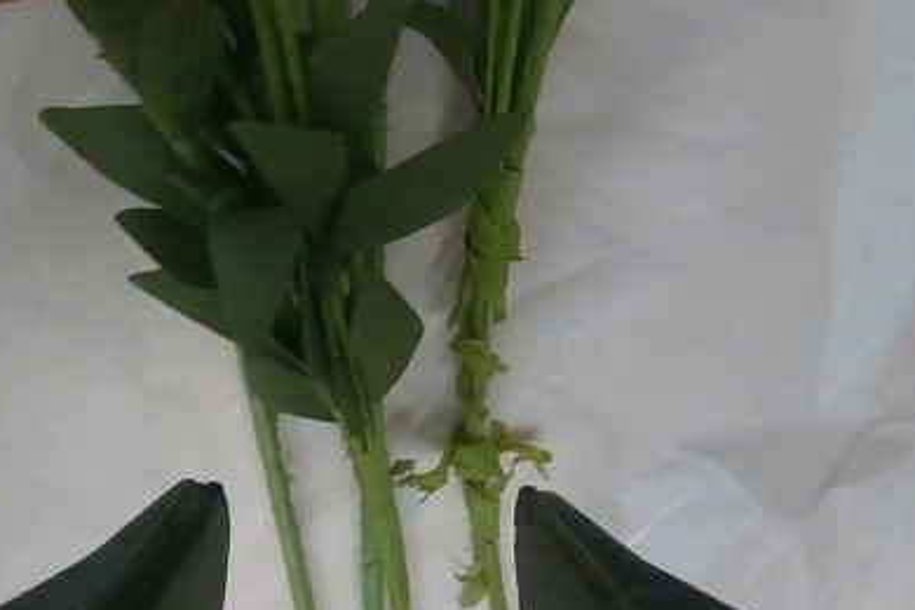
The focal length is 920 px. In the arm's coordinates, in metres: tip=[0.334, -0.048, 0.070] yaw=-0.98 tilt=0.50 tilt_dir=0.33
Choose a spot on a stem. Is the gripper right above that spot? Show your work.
Stem: pixel (263, 423)
Going straight down, the gripper lands at: (347, 434)
Gap right in the image ≈ -0.016 m
Gap up in the image ≈ -0.006 m
Image right, in the arm's axes = (cos(yaw), sin(yaw)) = (cos(-0.98), sin(-0.98)) = (0.557, -0.830)
Image up, in the arm's axes = (-sin(yaw), cos(yaw)) = (0.830, 0.557)
Move = gap right · image right + gap up · image up = -0.016 · (0.557, -0.830) + (-0.006) · (0.830, 0.557) = (-0.014, 0.010) m
New position = tip + move = (0.334, -0.048) + (-0.014, 0.010) = (0.320, -0.038) m
Distance to move = √((-0.014)² + 0.010²) = 0.017 m
Lined up (within 0.02 m)? 0.017 < 0.02, so yes
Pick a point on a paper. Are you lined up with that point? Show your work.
Paper: pixel (822, 336)
Going straight down, the gripper lands at: (347, 434)
Gap right in the image ≈ 0.112 m
Gap up in the image ≈ 0.007 m
Image right, in the arm's axes = (cos(yaw), sin(yaw)) = (cos(-0.98), sin(-0.98)) = (0.557, -0.830)
Image up, in the arm's axes = (-sin(yaw), cos(yaw)) = (0.830, 0.557)
Move = gap right · image right + gap up · image up = 0.112 · (0.557, -0.830) + 0.007 · (0.830, 0.557) = (0.068, -0.089) m
New position = tip + move = (0.334, -0.048) + (0.068, -0.089) = (0.402, -0.137) m
Distance to move = √(0.068² + (-0.089)²) = 0.112 m
Lined up (within 0.02 m)? 0.112 ≥ 0.02, so no
